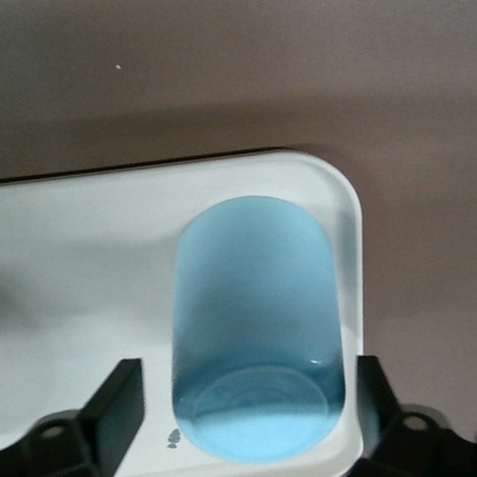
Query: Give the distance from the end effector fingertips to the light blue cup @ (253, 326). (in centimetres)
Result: 4
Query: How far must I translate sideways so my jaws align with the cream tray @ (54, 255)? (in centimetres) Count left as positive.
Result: 9
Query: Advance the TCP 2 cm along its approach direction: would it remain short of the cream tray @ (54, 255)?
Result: Yes
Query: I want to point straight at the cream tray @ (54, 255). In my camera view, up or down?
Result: up
